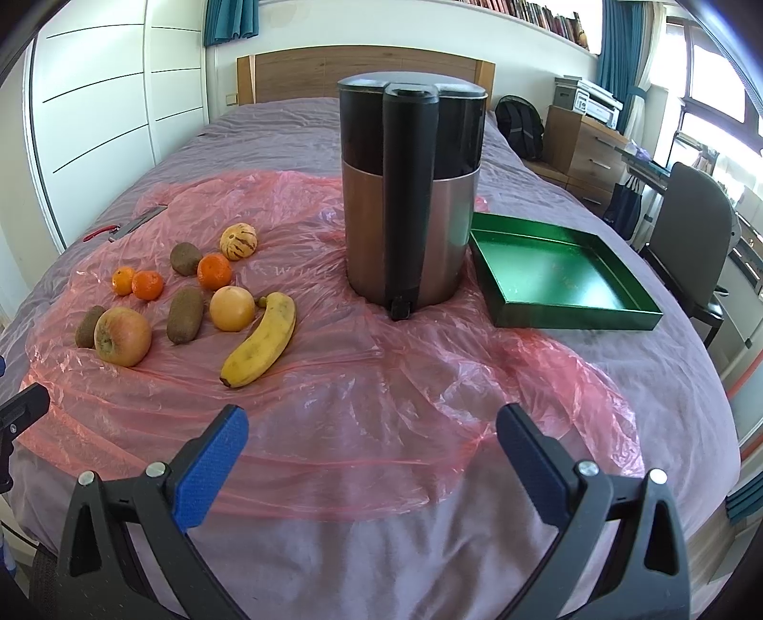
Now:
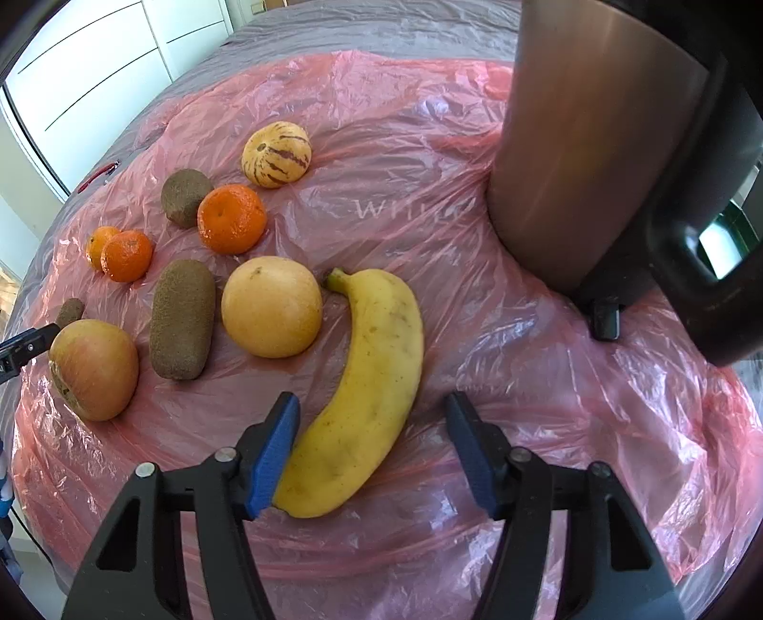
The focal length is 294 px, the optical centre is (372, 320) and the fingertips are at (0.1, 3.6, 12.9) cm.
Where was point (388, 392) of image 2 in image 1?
[274, 329]
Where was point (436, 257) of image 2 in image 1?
[309, 290]
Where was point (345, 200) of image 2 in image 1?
[270, 266]
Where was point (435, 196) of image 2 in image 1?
[315, 264]
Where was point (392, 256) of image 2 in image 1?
[288, 291]
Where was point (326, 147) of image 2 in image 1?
[264, 239]
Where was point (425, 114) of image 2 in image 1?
[320, 220]
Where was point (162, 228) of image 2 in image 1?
[170, 274]
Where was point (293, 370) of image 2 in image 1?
[239, 333]
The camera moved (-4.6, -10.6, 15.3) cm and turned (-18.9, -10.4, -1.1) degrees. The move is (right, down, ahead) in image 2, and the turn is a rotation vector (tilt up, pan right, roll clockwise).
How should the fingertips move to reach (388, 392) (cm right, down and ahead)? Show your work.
Same point in image 1: (274, 329)
Lens distortion: small
Without the rotation = (274, 329) rotated by (18.9, 10.4, 1.1) degrees = (329, 229)
Parallax in y = 229 - 392 = -163 px
Pixels from centre = 229 - 320 = -91 px
Depth = (focal length * move down - pixels from centre * move ahead) / parallax = (294 * (-10.6) - (-91) * 15.3) / (-163) = (-3116.4 - (-1392.3)) / (-163) = -1724.1 / (-163) = 10.6 cm
Right of the camera = (x - centre x) * depth / focal length = (388 - 372) * 10.6 / 294 = 0.6 cm
Down from the camera = (y - centre y) * depth / focal length = (392 - 320) * 10.6 / 294 = 2.6 cm
Offset = (right, down, depth) - fingertips = (0.6, 2.6, 10.6) - (0.1, 3.6, 12.9) = (0.5, -1.0, -2.3) cm
Between the fingers? maybe
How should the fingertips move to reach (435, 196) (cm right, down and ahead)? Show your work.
Same point in image 1: (315, 264)
Lens distortion: too large to triangulate
Estimated depth ~ 17.0 cm
Right of the camera ~ 3.9 cm
Down from the camera ~ -7.8 cm
Offset = (right, down, depth) - fingertips = (3.9, -7.8, 17.0) - (0.1, 3.6, 12.9) = (3.8, -11.4, 4.1) cm
Between the fingers? no
